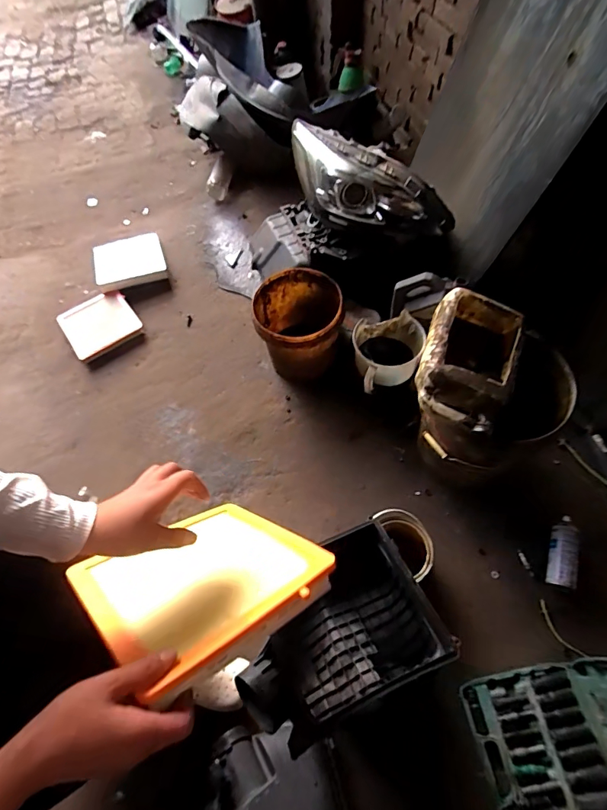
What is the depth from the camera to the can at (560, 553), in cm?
109.6
